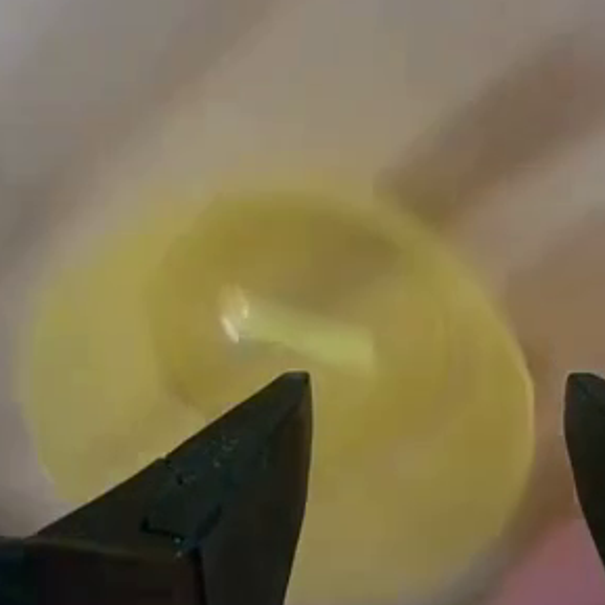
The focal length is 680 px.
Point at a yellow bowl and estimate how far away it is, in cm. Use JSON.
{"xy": [258, 287], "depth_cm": 18.9}
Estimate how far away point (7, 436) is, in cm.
21.7
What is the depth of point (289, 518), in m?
0.090
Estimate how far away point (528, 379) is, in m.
0.203
